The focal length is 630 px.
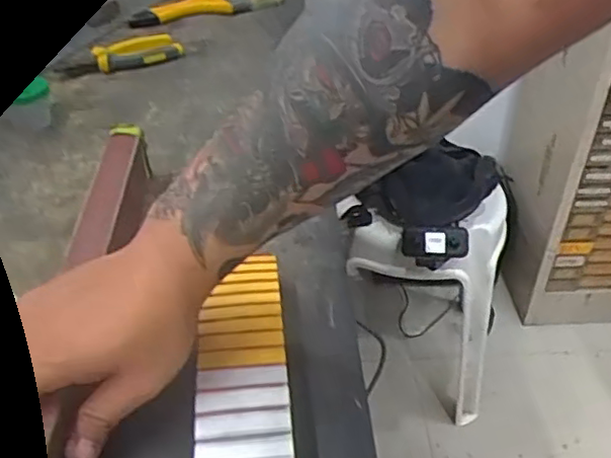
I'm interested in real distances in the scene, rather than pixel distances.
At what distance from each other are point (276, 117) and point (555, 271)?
1.217m

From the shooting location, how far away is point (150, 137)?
0.657 meters

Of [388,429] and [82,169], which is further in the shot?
[388,429]

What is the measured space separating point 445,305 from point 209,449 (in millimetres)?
1247

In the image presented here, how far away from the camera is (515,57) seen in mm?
288

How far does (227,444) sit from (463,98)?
21.7 cm

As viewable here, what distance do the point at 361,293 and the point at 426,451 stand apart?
0.477 metres

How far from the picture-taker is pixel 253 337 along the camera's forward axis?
0.402 meters

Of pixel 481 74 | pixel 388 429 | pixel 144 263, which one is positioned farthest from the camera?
pixel 388 429

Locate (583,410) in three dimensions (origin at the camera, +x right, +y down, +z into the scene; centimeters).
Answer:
(57.4, 37.5, 130.5)

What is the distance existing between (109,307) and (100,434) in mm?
70

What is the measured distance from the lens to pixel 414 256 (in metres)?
1.016

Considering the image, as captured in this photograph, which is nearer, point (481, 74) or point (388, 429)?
point (481, 74)

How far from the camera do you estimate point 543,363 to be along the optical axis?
4.613 ft

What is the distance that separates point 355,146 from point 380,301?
131.5 centimetres

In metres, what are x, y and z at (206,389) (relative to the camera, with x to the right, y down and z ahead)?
(-0.058, 0.094, 0.371)

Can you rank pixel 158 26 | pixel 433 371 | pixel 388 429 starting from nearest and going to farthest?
pixel 158 26, pixel 388 429, pixel 433 371

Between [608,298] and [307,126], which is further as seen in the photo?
[608,298]

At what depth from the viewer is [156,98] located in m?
0.705

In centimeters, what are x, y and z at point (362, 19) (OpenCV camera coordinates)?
(2.6, -9.4, 28.4)

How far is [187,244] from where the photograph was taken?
13.17 inches

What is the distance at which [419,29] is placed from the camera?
27.8 centimetres

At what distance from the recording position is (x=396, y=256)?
104.3cm
